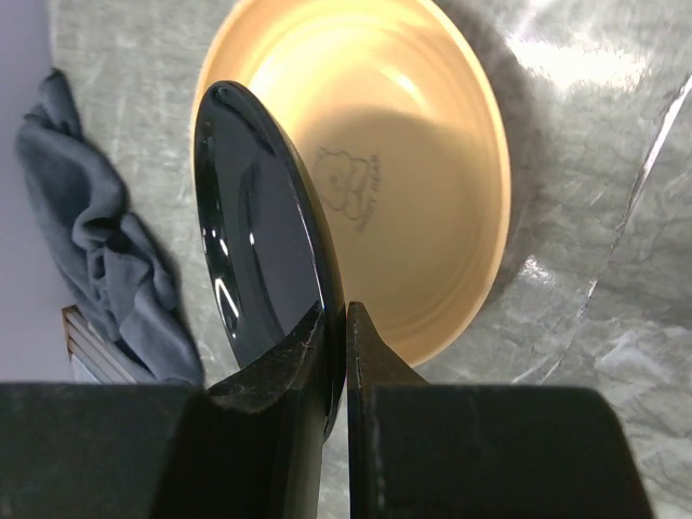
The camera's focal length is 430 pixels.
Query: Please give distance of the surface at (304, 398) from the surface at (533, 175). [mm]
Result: 145 mm
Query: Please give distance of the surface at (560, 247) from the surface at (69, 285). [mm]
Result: 481 mm
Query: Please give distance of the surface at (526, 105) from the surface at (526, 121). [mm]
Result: 6 mm
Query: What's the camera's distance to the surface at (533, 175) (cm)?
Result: 17.5 cm
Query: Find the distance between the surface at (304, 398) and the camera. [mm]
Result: 69 mm
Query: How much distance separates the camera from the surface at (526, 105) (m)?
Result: 0.170 m
